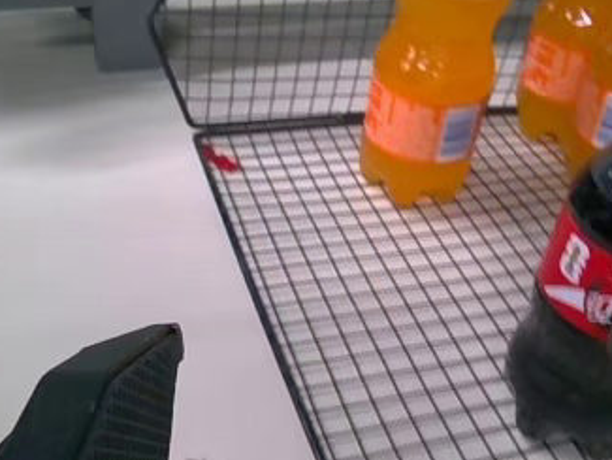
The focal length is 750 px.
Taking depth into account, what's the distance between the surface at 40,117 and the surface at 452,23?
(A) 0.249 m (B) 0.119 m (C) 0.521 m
(A)
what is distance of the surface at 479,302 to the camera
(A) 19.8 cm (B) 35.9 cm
(B)
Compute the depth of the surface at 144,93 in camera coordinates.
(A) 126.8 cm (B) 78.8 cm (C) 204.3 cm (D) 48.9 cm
(D)
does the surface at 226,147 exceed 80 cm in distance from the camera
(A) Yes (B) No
(B)
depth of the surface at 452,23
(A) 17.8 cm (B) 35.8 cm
(B)
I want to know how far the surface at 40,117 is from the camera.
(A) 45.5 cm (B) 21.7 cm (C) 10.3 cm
(A)
